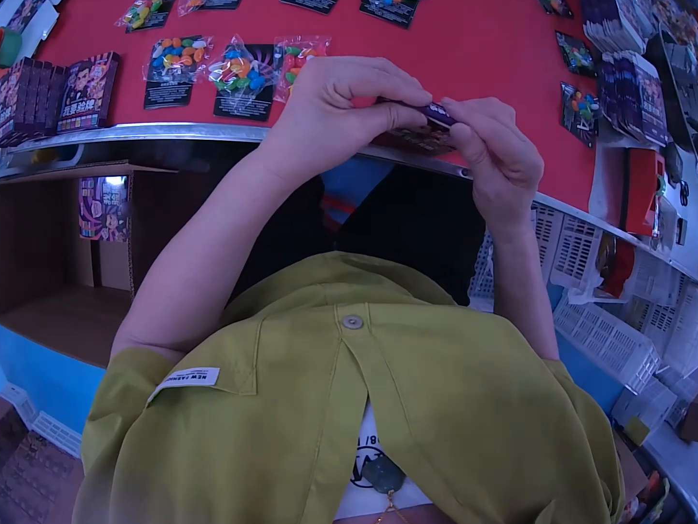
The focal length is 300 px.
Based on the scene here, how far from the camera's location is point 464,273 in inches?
19.09

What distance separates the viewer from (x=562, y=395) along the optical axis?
0.505 feet

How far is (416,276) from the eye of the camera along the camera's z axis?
1.074 ft

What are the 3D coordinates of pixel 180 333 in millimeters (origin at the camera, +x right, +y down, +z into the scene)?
(-132, 56, 201)

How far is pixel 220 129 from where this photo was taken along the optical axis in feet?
0.828

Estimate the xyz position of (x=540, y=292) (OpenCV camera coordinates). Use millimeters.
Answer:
(196, 31, 257)

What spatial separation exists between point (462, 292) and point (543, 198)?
0.675 ft

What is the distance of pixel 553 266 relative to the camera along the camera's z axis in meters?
0.874

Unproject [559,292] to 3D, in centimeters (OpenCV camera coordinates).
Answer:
(98.4, 13.8, 112.7)

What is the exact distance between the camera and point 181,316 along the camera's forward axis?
0.200 metres

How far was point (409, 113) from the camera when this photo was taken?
18.1cm

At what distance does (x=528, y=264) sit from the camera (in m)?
0.242

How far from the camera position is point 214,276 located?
0.692 feet

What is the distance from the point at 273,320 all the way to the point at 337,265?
123 millimetres
